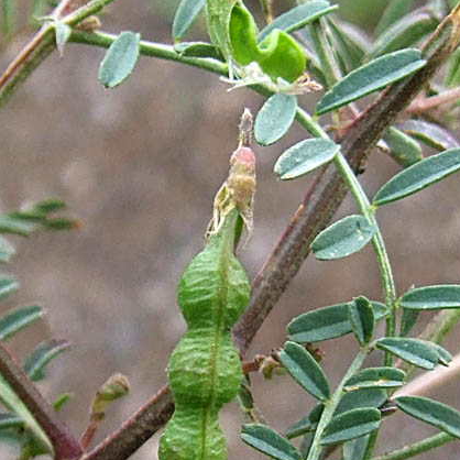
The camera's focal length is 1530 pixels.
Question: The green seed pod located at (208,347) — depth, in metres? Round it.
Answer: 0.16 m.

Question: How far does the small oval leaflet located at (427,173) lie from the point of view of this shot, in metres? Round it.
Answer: 0.17 m.

